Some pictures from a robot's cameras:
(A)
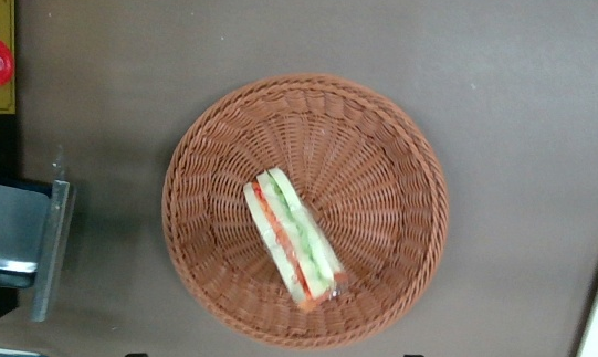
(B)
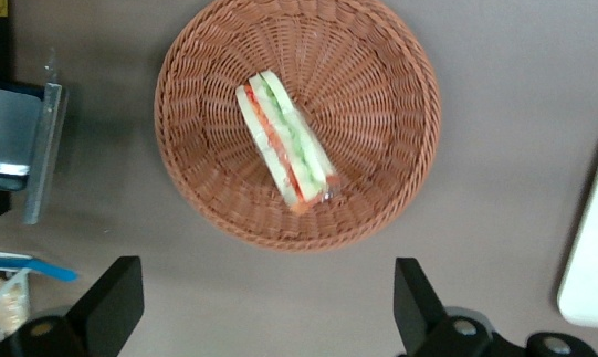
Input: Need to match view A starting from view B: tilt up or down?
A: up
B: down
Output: A
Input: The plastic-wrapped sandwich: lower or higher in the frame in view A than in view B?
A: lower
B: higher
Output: A
